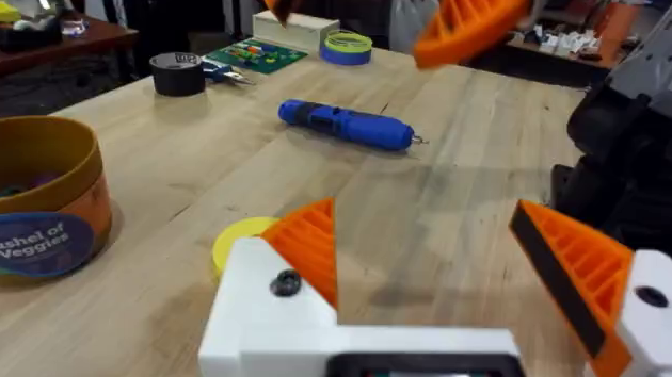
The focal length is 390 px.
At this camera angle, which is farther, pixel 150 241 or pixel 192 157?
pixel 192 157

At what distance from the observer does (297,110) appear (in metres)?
0.585

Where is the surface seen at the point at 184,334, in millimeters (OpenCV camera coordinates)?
(-120, 116, 306)

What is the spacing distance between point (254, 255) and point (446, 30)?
0.144 m

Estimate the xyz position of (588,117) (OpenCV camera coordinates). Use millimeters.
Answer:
(241, -68, 373)

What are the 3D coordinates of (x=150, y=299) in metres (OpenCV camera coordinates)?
(-0.157, 0.095, 0.329)

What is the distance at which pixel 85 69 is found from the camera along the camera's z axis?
2.960m

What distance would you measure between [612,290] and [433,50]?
13.4 centimetres

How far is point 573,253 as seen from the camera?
0.559ft

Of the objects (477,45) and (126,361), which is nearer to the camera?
(477,45)

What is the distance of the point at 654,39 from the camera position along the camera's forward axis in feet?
1.059

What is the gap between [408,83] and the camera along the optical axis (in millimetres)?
801

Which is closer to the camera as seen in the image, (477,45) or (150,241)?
(477,45)

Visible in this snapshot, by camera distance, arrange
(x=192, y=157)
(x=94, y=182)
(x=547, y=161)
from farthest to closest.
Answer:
(x=547, y=161) → (x=192, y=157) → (x=94, y=182)

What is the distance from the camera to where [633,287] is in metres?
0.146

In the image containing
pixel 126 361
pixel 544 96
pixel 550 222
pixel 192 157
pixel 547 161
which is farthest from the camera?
pixel 544 96

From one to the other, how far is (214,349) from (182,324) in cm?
23.4

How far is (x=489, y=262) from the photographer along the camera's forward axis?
40.2 cm

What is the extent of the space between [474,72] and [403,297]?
0.700 metres

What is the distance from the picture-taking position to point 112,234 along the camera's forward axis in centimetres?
38.6

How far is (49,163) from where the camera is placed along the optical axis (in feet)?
1.270

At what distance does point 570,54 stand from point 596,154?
1681 millimetres

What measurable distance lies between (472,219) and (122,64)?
63.80 inches
